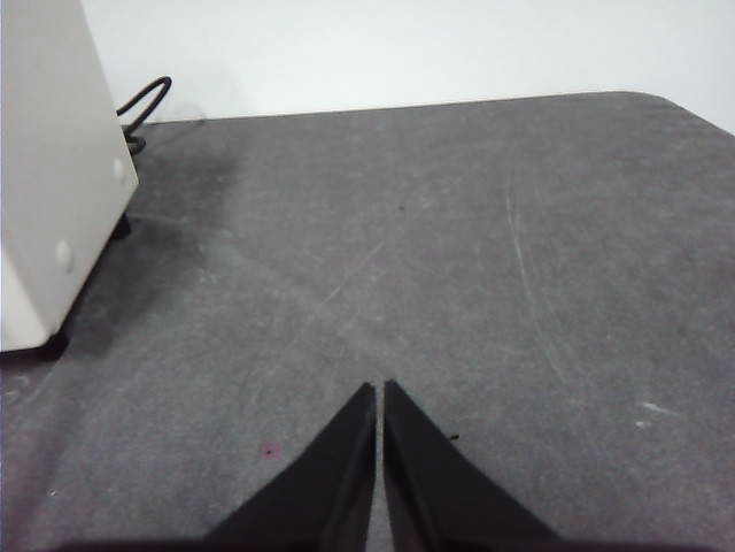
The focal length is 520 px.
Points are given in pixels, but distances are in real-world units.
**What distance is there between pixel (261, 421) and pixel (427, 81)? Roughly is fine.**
Approximately 52 centimeters.

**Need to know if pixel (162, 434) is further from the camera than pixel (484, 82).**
No.

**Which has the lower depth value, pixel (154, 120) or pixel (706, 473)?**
Pixel (706, 473) is closer.

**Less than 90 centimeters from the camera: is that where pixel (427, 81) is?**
Yes.

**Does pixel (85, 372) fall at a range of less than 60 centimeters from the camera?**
Yes.

